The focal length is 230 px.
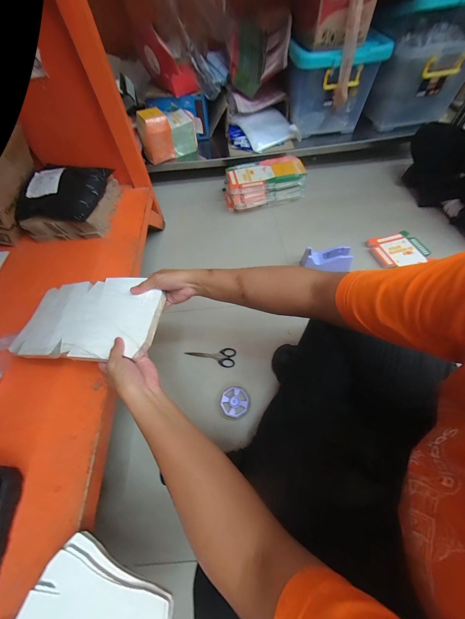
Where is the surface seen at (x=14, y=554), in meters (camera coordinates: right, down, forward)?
(-0.331, 0.371, 0.344)

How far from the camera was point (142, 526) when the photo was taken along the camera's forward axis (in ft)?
1.622

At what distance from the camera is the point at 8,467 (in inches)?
15.50

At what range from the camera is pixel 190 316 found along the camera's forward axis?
0.754 metres

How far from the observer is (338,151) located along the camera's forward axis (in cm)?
110.9

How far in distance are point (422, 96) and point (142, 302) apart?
1.667 meters

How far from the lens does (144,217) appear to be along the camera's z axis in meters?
0.739

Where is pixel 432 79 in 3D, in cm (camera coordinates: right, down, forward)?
(96.2, -111.2, 109.4)

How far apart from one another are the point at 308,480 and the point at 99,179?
976 millimetres

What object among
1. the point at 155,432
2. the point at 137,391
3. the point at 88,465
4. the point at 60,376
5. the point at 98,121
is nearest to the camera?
the point at 155,432

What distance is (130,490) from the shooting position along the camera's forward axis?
1.720ft

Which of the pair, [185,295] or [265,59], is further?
[265,59]

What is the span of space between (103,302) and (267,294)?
13.09 inches

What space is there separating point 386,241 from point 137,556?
3.792ft

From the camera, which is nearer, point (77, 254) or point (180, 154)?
point (77, 254)

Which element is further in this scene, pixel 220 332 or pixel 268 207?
pixel 268 207

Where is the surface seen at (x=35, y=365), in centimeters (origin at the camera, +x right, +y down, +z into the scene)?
(-43.5, 12.3, 50.1)

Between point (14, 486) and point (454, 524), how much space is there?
58.5 centimetres

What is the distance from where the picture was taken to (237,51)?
959mm

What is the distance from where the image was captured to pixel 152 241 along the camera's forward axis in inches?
40.23

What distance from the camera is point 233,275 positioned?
43.6cm

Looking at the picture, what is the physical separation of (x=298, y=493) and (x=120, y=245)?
76.5 centimetres

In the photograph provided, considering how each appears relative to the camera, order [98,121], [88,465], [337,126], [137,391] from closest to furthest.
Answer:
[137,391]
[88,465]
[98,121]
[337,126]
